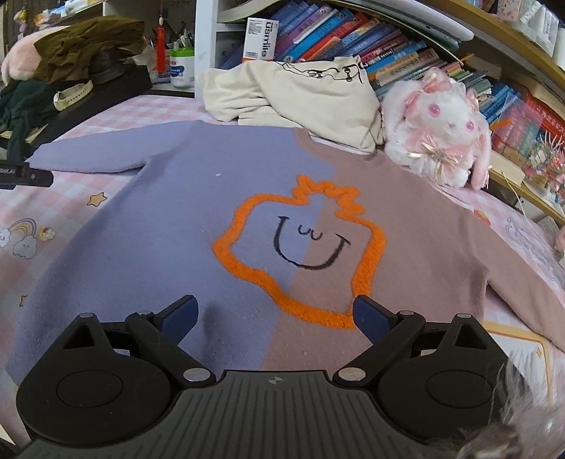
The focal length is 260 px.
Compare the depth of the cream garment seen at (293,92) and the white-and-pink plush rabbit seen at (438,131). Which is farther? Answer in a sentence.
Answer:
My answer is the cream garment.
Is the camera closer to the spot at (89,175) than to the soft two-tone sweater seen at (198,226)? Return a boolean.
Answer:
false
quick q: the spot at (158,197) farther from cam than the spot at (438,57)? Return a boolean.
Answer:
false
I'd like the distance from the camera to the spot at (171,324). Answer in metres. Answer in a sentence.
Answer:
It's about 0.095 meters away.
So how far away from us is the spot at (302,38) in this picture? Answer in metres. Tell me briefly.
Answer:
0.410 meters.
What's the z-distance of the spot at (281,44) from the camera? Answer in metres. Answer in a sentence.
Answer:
The depth is 0.432 meters.
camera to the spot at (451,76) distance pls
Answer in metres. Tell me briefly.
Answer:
Around 0.354 meters.
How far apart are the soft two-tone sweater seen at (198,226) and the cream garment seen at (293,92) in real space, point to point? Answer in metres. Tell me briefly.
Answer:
Roughly 0.310 meters.
